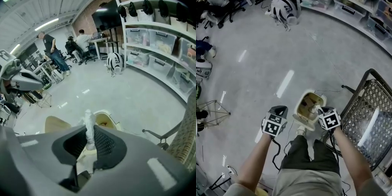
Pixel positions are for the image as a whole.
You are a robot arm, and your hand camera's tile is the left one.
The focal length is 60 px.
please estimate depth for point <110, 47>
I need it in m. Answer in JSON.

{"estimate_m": 1.788}

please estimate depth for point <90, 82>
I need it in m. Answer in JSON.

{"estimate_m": 1.225}

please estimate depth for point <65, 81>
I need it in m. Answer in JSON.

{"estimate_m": 1.552}

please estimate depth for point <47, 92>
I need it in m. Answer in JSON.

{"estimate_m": 1.437}

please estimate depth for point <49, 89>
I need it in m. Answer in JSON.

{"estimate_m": 1.493}

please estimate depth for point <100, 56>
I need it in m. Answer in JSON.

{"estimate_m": 2.095}

